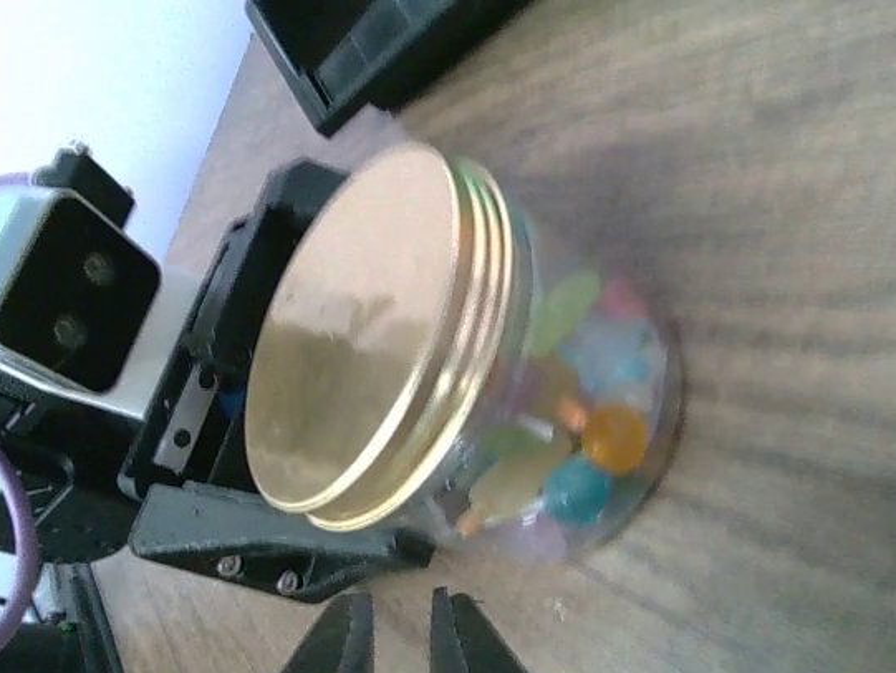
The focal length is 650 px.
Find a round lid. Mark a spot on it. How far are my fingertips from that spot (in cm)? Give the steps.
Where the fingertips would meet: at (400, 631), depth: about 9.5 cm
Round lid: at (361, 315), depth: about 13.5 cm
Forward = object depth - fingertip depth = 13.5 - 9.5 = 4.0 cm
Right of the fingertips: about -0.7 cm
Down from the fingertips: about -5.1 cm
Straight-line distance = sqrt(forward^2 + right^2 + down^2) = sqrt(4.0^2 + (-0.7)^2 + (-5.1)^2) = 6.5 cm
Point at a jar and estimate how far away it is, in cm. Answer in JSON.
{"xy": [461, 385], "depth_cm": 11.3}
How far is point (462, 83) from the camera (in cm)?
27.2
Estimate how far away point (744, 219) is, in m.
0.145
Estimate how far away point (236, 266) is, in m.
0.203
